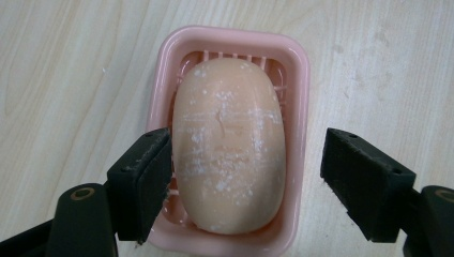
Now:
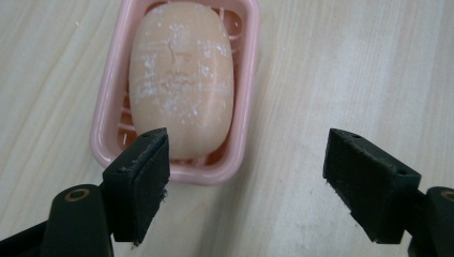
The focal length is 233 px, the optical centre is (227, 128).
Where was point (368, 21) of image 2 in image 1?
[418, 57]
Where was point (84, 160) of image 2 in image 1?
hidden
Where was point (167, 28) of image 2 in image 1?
[214, 96]
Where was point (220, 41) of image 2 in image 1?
[271, 107]
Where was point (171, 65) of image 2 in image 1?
[222, 140]
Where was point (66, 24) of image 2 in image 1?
[93, 71]
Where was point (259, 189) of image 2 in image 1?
[305, 245]
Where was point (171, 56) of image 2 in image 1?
[221, 129]
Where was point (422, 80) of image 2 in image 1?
out of view
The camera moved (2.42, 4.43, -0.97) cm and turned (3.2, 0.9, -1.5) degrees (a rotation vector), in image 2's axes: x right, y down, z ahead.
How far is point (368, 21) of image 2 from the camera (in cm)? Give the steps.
In image 1: (418, 57)
Lens distortion: small
Without the rotation = (418, 57) rotated by (-3.2, -0.9, 1.5) degrees = (411, 77)
Parallax in y = 77 - 21 = 56 px
Pixels from centre = 77 - 128 = -51 px
Depth = (focal length * move down - pixels from centre * move ahead) / parallax = (233 * 4.43 - (-51) * (-0.97)) / 56 = (1032.19 - 49.47) / 56 = 982.72 / 56 = 17.5 cm
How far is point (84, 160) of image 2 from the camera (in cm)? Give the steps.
In image 1: hidden, so can't triangulate
Depth by eye: about 15.5 cm
